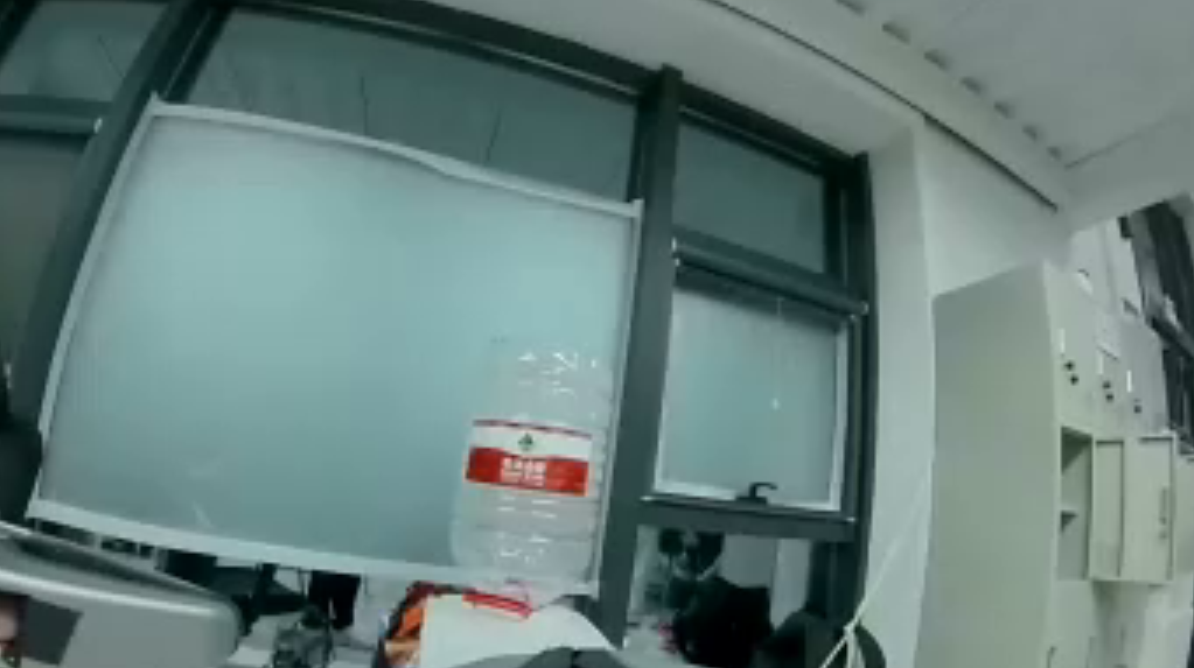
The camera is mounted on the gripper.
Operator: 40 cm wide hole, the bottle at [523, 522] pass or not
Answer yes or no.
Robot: yes
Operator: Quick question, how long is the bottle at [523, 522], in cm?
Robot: 36.9
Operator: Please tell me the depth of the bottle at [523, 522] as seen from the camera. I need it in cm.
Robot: 77.3
